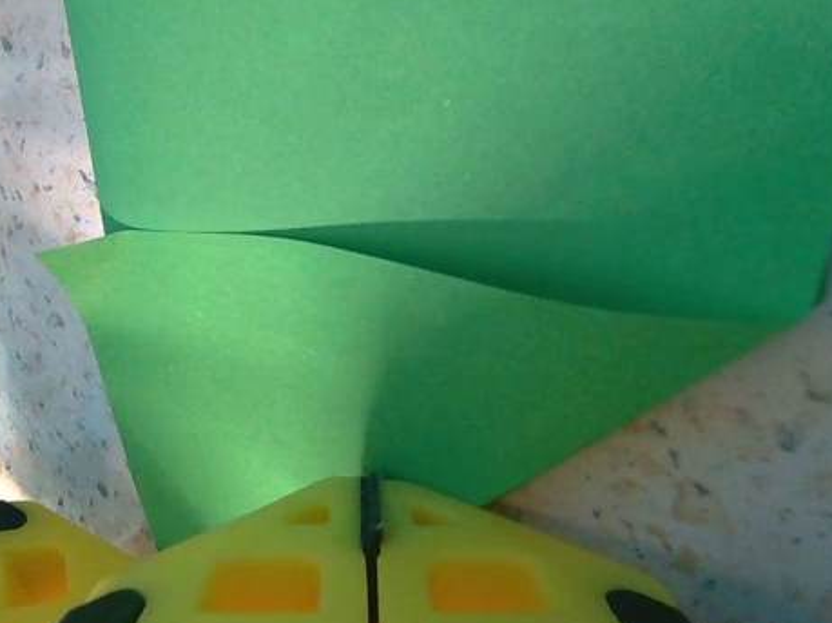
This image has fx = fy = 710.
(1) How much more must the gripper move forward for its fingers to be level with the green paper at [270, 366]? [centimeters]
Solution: 1.4 cm
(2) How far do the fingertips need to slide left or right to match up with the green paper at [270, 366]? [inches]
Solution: 0.6 in left
